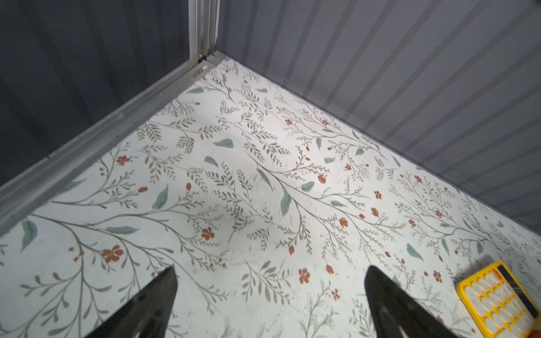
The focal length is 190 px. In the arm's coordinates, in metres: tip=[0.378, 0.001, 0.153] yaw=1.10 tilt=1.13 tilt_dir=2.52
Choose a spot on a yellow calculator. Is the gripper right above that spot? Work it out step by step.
Yellow calculator: at (485, 295)
Going straight down, the gripper lands at: (228, 302)
Error right in the image: about 0.396 m
Error up in the image: about 0.012 m
Image right, in the arm's axes = (cos(yaw), sin(yaw)) = (cos(1.10), sin(1.10)) = (0.454, 0.891)
Image up, in the arm's axes = (-sin(yaw), cos(yaw)) = (-0.891, 0.454)
Move = error right * image right + error up * image up = 0.396 * (0.454, 0.891) + 0.012 * (-0.891, 0.454) = (0.169, 0.358) m
Target = tip + move = (0.378, 0.001) + (0.169, 0.358) = (0.547, 0.359) m
Length of the move = sqrt(0.169^2 + 0.358^2) = 0.396 m
Lined up (within 0.02 m)? 0.396 >= 0.02, so no
